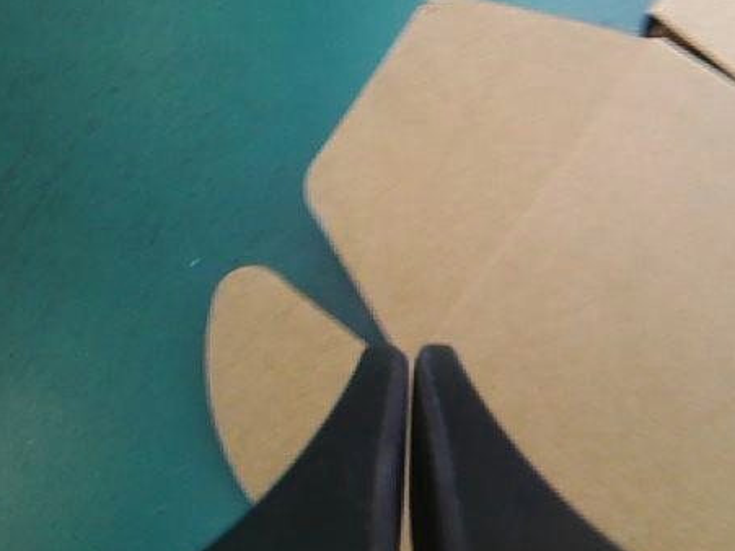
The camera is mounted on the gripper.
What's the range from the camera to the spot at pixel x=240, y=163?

It's 44.5 cm away.

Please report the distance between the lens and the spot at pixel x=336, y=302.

41.6 cm, roughly.

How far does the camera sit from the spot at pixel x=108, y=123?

It's 46.6 cm away.

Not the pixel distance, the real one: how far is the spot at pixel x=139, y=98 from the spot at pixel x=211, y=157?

Just about 6.1 cm.

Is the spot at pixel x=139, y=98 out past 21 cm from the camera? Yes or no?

yes

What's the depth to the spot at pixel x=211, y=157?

The depth is 44.9 cm.

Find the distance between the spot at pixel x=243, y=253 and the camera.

Roughly 43.1 cm from the viewpoint.

